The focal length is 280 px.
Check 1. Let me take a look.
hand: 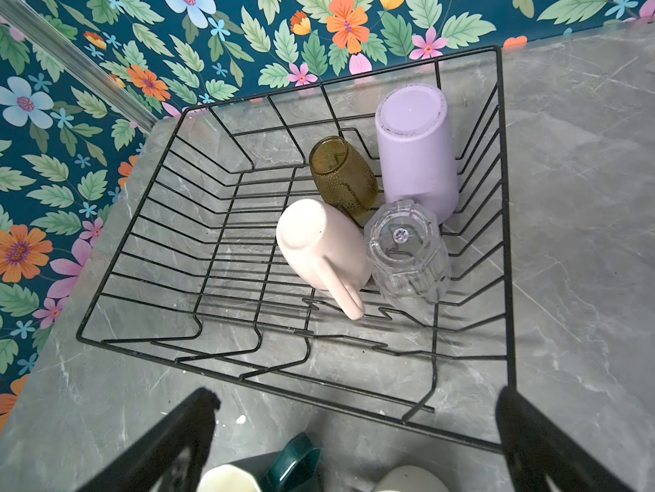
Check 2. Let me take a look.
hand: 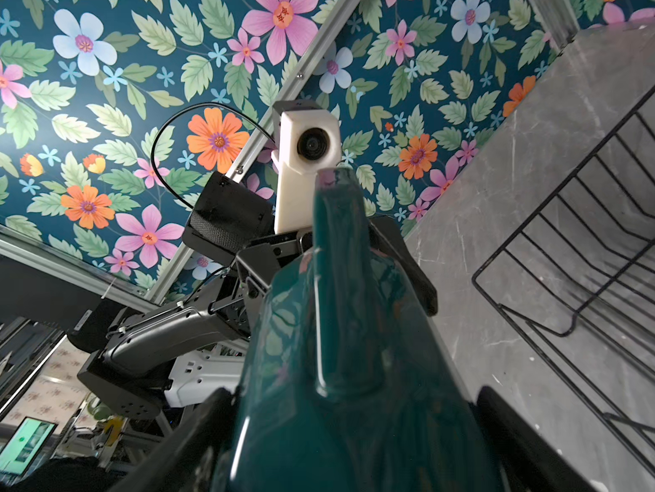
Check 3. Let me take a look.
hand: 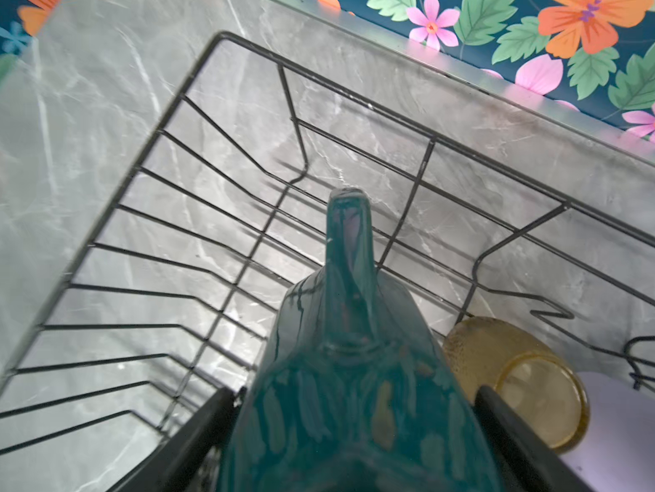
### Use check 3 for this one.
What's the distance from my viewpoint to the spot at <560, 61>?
Approx. 10.0 in

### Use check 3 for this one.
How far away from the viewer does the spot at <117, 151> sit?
Approx. 13.0 in

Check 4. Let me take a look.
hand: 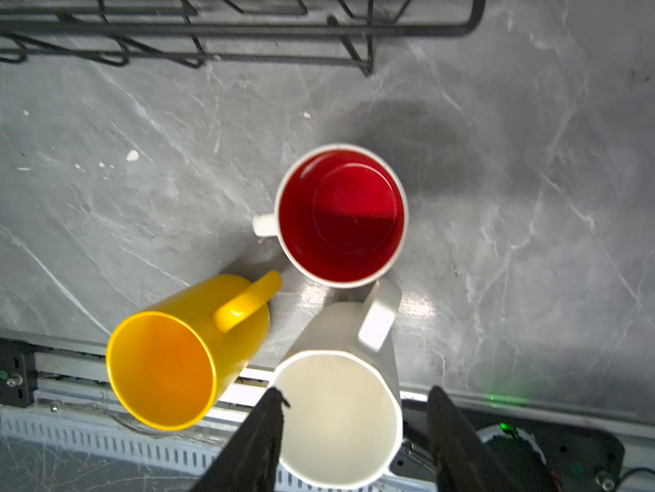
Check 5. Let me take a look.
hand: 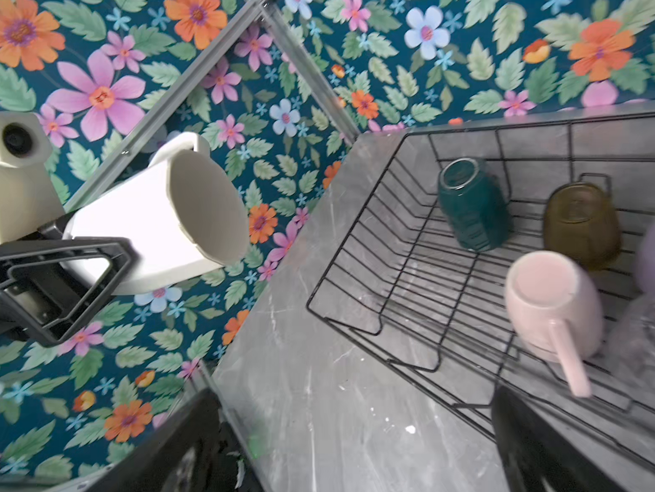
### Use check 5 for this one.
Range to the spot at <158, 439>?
Approx. 3.2 in

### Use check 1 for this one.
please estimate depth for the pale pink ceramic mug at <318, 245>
Approx. 9.8 in

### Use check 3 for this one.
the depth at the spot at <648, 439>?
Approx. 5.6 in

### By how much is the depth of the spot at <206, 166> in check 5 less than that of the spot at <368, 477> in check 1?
1.9 in

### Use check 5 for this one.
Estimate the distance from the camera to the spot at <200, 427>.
Approx. 4.0 in

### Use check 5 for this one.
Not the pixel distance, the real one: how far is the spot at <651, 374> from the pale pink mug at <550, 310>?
Approx. 3.0 in

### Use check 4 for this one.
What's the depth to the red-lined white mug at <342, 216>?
Approx. 9.8 in

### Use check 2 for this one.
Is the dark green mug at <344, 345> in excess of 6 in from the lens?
Nope

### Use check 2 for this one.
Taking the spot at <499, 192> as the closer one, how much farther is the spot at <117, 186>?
Approx. 4.6 in

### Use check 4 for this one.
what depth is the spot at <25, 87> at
Approx. 11.9 in

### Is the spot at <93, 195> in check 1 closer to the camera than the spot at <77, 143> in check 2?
Nope

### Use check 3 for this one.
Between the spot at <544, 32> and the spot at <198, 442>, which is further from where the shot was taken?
The spot at <544, 32>

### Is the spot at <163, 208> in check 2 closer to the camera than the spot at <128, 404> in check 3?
Nope

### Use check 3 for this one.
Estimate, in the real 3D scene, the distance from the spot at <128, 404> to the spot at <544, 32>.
Approx. 19.9 in

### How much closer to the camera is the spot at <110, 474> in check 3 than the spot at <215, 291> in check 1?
6.9 in

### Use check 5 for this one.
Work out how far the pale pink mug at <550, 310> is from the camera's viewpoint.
Approx. 8.6 in

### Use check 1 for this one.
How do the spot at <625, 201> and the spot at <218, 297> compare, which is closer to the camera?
The spot at <625, 201>

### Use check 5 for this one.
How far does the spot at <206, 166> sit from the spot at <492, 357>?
Approx. 14.7 in

